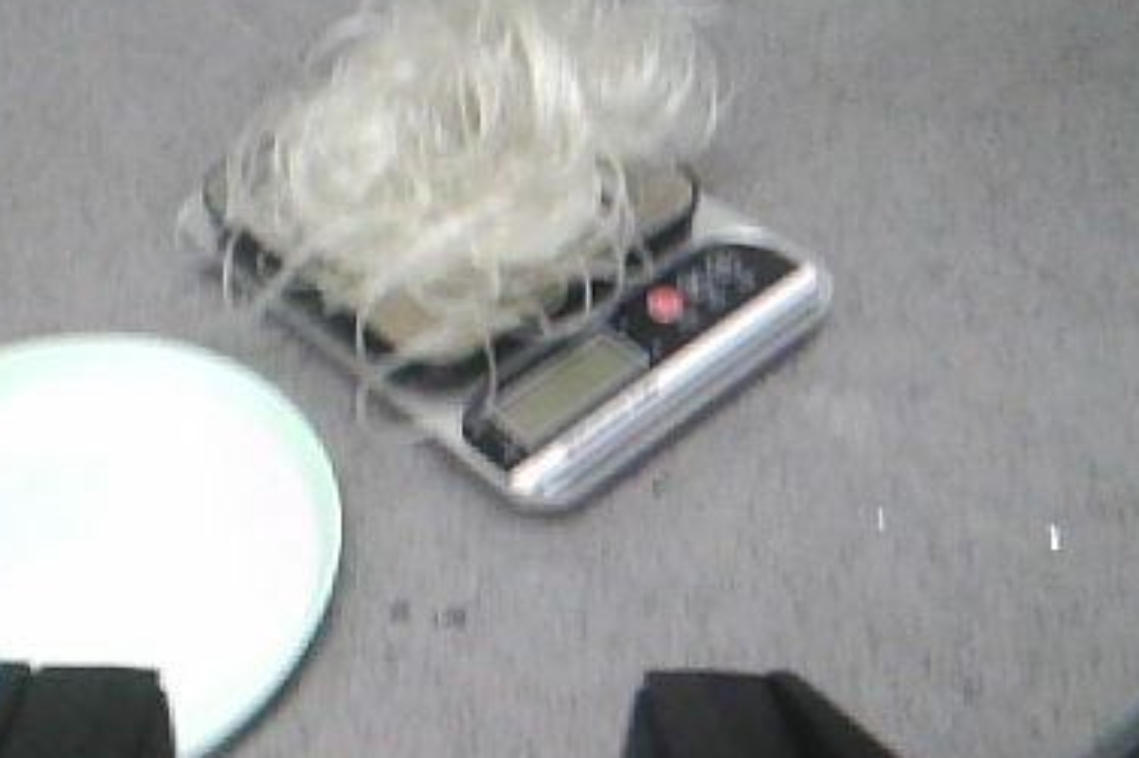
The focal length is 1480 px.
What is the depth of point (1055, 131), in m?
0.578
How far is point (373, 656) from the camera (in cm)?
43.7
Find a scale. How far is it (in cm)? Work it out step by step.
Location: (569, 400)
Opposite edges: (396, 406), (825, 269)
Apparent size = sqrt((825 - 396)^2 + (406 - 269)^2) = 450 px
Physical size ≈ 15.5 cm
Distance = focal length * physical size / apparent size = 1480 * 15.5 / 450 = 51.0 cm
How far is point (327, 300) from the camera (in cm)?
49.5
